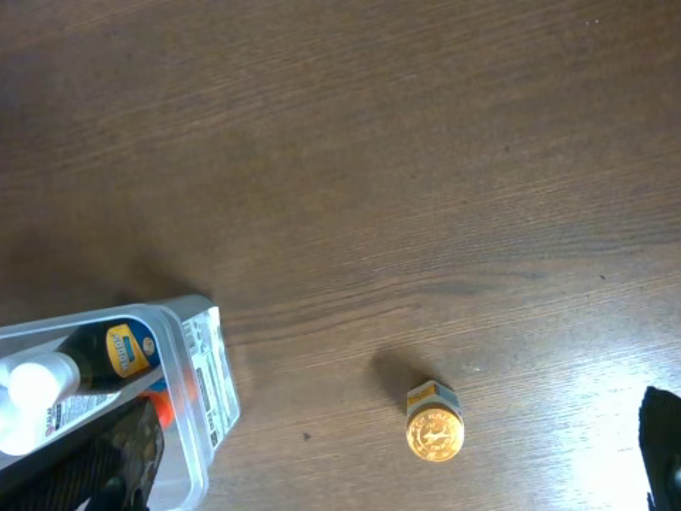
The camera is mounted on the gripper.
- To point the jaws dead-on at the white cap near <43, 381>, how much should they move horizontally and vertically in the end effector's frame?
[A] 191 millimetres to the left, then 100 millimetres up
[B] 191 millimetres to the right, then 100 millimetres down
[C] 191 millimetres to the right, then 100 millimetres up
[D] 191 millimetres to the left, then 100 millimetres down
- [D]
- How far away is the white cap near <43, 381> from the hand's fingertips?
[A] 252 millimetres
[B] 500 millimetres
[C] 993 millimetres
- [A]
